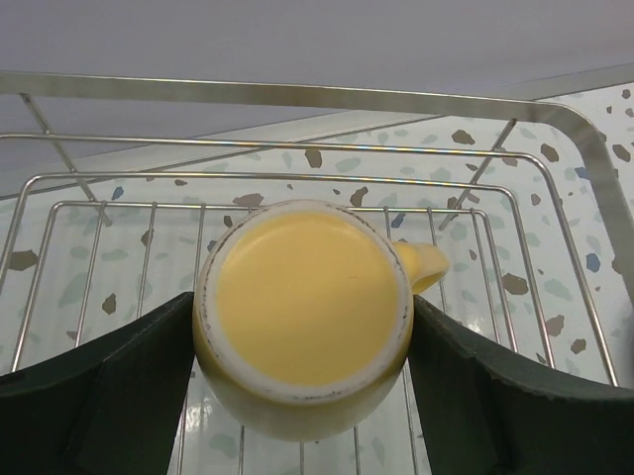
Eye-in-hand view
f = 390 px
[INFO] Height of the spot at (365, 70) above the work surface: 0.031 m.
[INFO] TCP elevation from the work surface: 0.104 m.
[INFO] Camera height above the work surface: 0.250 m.
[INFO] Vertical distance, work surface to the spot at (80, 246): 0.000 m.
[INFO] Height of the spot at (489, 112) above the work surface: 0.109 m.
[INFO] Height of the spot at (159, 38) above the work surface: 0.079 m.
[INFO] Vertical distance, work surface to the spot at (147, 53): 0.070 m.
